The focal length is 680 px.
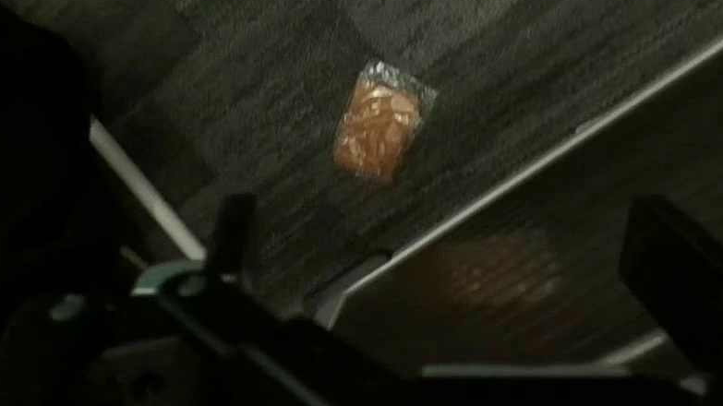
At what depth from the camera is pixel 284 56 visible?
1115 millimetres

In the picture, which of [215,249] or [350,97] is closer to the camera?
[215,249]

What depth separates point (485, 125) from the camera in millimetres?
1101

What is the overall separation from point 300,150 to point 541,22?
0.440 metres

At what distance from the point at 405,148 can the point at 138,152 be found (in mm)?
494

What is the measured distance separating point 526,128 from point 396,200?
0.809 ft

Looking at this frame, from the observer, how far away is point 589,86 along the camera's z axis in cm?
105.0

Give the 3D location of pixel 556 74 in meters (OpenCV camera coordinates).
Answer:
(0.296, -0.198, 1.052)

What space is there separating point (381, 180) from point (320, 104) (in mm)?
166

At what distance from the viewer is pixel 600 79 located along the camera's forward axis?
104.4 cm

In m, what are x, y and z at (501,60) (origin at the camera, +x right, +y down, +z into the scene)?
(0.216, -0.221, 1.058)

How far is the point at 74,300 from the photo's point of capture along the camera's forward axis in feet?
0.348

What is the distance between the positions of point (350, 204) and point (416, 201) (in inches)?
4.59

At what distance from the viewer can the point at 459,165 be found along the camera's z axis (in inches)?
44.68

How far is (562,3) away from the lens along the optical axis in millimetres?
1013

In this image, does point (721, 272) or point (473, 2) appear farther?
point (473, 2)

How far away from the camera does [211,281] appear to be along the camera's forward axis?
0.379ft

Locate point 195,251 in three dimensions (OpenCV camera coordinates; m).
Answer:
(-0.313, 0.091, 1.258)

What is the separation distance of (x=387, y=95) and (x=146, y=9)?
0.438 m

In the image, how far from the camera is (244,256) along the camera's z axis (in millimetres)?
129
